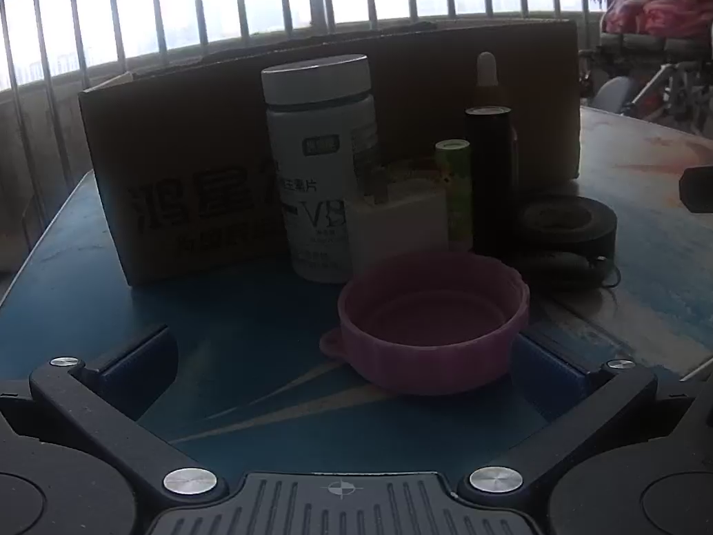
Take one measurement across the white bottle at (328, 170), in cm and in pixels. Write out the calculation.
True size ~ 4.7 cm
Endpoints: (277, 178), (377, 163)
Size in the image = sqrt((377 - 277)**2 + (178 - 163)**2) = 101 px
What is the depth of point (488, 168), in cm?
22.7
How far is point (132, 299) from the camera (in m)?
0.259
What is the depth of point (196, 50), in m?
1.692
